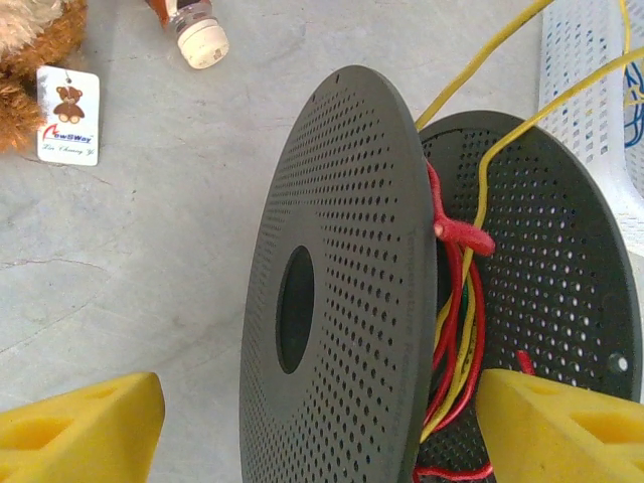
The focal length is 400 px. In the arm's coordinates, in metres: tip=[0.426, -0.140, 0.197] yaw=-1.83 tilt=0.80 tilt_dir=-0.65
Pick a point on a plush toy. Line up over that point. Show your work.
Plush toy: at (30, 40)
Going straight down, the gripper lands at: (218, 368)
Offset right in the picture ≈ -0.112 m
Offset up in the picture ≈ 0.167 m
Picture right, in the arm's axes = (cos(yaw), sin(yaw)) = (cos(-1.83), sin(-1.83)) = (-0.256, -0.967)
Picture up, in the arm's axes = (-sin(yaw), cos(yaw)) = (0.967, -0.256)
Move = offset right * picture right + offset up * picture up = -0.112 * (-0.256, -0.967) + 0.167 * (0.967, -0.256) = (0.190, 0.066) m
New position = tip + move = (0.426, -0.140) + (0.190, 0.066) = (0.616, -0.074) m
Length of the move = sqrt(0.190^2 + 0.066^2) = 0.201 m
Already lined up (within 0.02 m)? 0.201 >= 0.02, so no
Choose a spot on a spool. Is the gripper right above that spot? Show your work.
Spool: at (342, 302)
Going straight down, the gripper lands at: (218, 368)
Offset right in the picture ≈ 0.016 m
Offset up in the picture ≈ 0.024 m
Picture right, in the arm's axes = (cos(yaw), sin(yaw)) = (cos(-1.83), sin(-1.83)) = (-0.256, -0.967)
Picture up, in the arm's axes = (-sin(yaw), cos(yaw)) = (0.967, -0.256)
Move = offset right * picture right + offset up * picture up = 0.016 * (-0.256, -0.967) + 0.024 * (0.967, -0.256) = (0.019, -0.022) m
New position = tip + move = (0.426, -0.140) + (0.019, -0.022) = (0.445, -0.162) m
Length of the move = sqrt(0.019^2 + (-0.022)^2) = 0.029 m
Lined up (within 0.02 m)? 0.029 >= 0.02, so no
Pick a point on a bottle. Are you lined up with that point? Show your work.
Bottle: at (196, 35)
Going straight down, the gripper lands at: (218, 368)
Offset right in the picture ≈ -0.031 m
Offset up in the picture ≈ 0.212 m
Picture right, in the arm's axes = (cos(yaw), sin(yaw)) = (cos(-1.83), sin(-1.83)) = (-0.256, -0.967)
Picture up, in the arm's axes = (-sin(yaw), cos(yaw)) = (0.967, -0.256)
Move = offset right * picture right + offset up * picture up = -0.031 * (-0.256, -0.967) + 0.212 * (0.967, -0.256) = (0.213, -0.024) m
New position = tip + move = (0.426, -0.140) + (0.213, -0.024) = (0.639, -0.164) m
Length of the move = sqrt(0.213^2 + (-0.024)^2) = 0.214 m
Lined up (within 0.02 m)? 0.214 >= 0.02, so no
